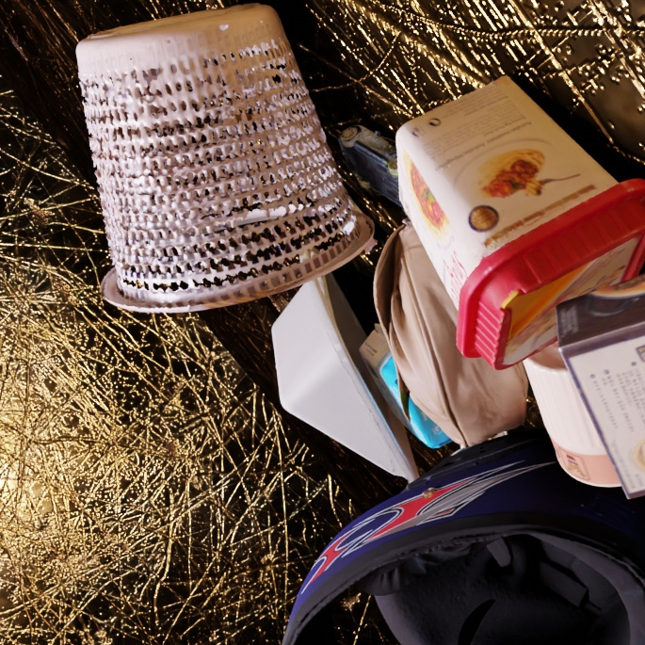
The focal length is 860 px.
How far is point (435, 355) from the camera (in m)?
0.600
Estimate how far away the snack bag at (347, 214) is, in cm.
81.7
